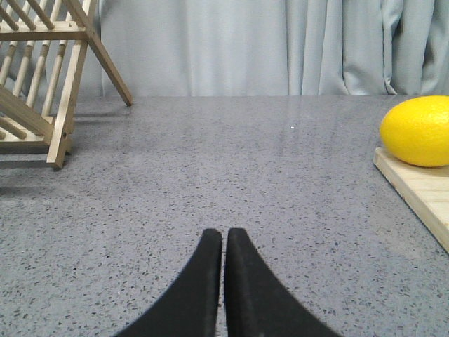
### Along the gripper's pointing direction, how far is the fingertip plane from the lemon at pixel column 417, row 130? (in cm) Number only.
19.5

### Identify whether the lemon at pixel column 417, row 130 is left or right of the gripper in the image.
right

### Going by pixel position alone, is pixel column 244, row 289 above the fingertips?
no

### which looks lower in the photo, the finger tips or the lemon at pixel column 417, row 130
the finger tips

